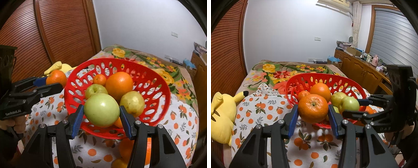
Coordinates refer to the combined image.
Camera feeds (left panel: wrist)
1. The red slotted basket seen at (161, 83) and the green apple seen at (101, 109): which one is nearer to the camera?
green apple
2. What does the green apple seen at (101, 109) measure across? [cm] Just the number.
4.7
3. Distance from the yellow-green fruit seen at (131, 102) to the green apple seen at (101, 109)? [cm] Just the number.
8.0
